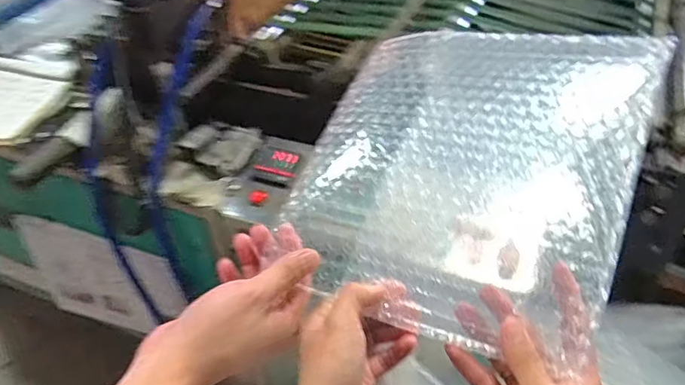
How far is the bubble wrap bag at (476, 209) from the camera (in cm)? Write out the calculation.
Endpoints: (285, 201), (633, 201)
Actual span ≈ 25.1 cm
Span in the image = 633 - 285 = 348 px
Focal length ≈ 540 px
Depth = focal length * actual span / span in the image = 540 * 25.1 / 348 = 38.9 cm
